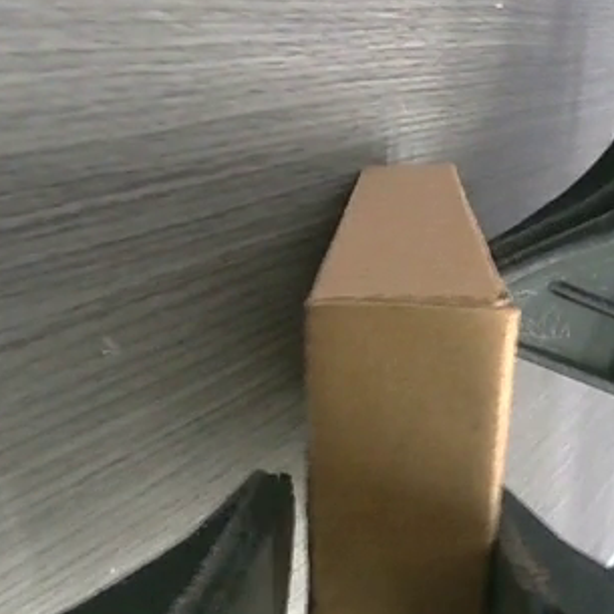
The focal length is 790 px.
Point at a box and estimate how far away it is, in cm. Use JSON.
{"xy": [413, 317], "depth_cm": 9.9}
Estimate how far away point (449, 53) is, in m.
0.242
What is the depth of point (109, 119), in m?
0.148
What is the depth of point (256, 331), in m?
0.198
